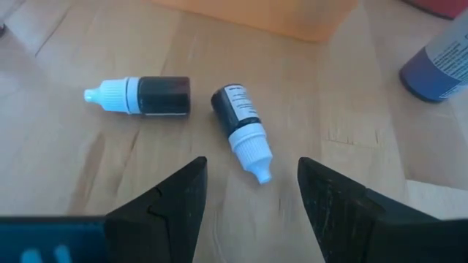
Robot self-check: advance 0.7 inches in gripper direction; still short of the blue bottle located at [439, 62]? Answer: yes
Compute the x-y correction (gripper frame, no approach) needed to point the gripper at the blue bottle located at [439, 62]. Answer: right: 4.3 inches, then up: 1.8 inches
